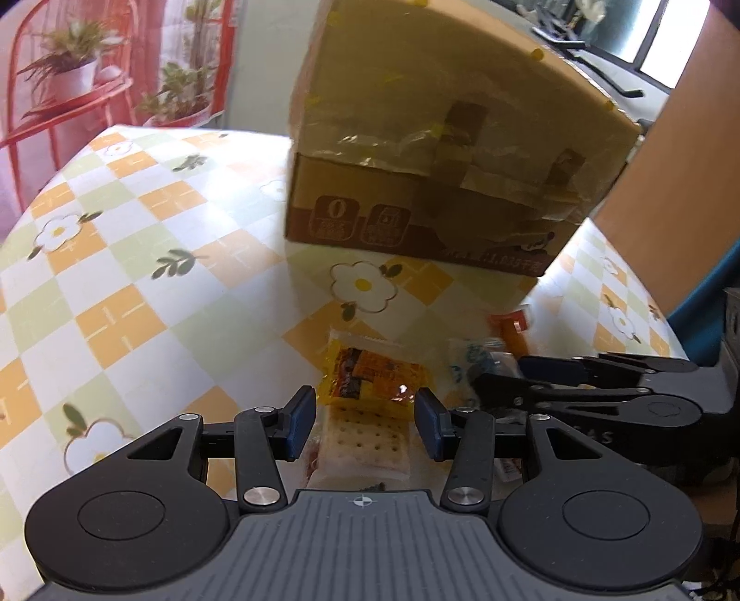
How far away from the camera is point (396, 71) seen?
0.578 ft

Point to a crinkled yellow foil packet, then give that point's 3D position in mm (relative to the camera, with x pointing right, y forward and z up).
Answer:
(375, 377), at (5, 171, -34)

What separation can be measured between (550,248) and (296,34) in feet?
4.73

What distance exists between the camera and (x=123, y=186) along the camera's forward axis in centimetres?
27.9

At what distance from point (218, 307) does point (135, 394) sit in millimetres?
85

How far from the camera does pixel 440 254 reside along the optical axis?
0.31 m

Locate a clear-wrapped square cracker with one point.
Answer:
[366,446]

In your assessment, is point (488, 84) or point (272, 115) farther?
point (272, 115)

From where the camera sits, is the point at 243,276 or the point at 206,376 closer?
the point at 206,376

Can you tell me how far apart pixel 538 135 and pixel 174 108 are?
3.762 feet

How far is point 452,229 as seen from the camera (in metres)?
0.29

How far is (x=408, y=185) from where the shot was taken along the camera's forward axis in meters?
0.25

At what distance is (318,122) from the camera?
7.90 inches

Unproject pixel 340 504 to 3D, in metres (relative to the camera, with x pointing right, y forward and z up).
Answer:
(-0.005, 0.058, -0.036)

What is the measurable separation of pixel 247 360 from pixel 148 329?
73 millimetres

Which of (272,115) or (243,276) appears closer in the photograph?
(243,276)

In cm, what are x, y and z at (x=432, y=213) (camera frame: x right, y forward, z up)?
(5.5, 27.1, 7.9)

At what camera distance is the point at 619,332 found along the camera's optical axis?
355 mm

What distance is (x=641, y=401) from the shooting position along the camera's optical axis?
0.13m
